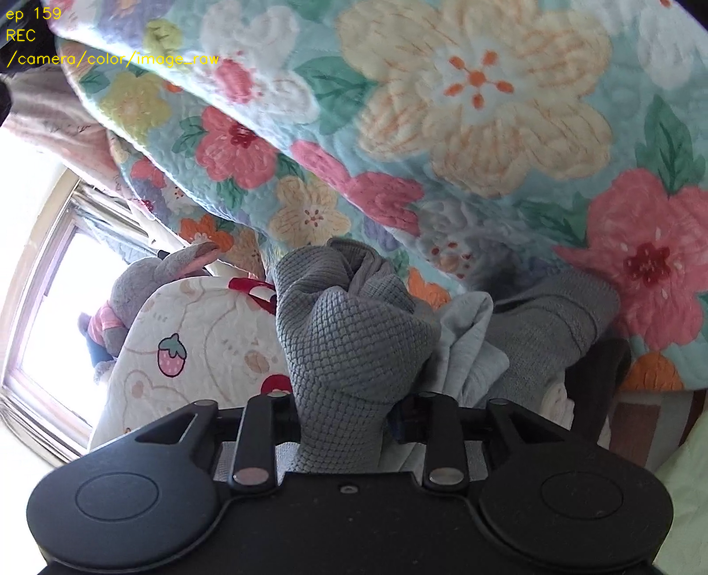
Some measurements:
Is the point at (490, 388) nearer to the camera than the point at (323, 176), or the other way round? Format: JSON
{"answer": "point at (490, 388)"}

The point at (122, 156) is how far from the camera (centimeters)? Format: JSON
{"answer_cm": 62.3}

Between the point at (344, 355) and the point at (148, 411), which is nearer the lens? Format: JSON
{"answer": "point at (344, 355)"}

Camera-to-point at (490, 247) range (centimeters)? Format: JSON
{"answer_cm": 29.1}

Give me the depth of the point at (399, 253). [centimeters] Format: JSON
{"answer_cm": 47.3}

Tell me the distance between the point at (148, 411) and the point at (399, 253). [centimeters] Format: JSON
{"answer_cm": 54.5}

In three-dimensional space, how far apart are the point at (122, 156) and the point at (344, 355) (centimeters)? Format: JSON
{"answer_cm": 86.8}

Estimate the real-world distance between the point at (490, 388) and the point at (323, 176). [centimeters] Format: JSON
{"answer_cm": 20.9}

